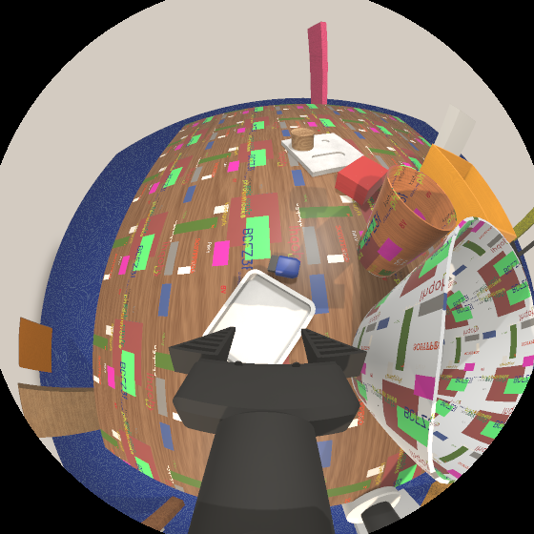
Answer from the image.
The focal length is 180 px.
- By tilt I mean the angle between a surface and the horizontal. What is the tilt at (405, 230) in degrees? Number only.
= 87
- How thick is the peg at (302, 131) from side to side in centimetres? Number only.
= 4.9
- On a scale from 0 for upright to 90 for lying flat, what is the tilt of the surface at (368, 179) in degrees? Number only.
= 90
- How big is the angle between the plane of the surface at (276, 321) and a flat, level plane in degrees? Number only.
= 0
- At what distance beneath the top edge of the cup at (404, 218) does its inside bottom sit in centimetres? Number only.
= 11.7
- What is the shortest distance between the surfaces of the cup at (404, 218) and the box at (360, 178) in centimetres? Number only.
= 5.3
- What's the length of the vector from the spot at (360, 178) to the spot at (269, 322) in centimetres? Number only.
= 25.7
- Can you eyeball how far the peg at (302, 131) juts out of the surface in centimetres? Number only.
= 3.8
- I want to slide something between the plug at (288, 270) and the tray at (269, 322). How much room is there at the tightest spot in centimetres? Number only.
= 0.7
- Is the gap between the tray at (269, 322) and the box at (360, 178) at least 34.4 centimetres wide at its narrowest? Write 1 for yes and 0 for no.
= 0
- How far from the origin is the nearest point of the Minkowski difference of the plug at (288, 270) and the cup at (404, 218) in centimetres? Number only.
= 8.2
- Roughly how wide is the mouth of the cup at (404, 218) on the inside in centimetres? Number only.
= 8.2
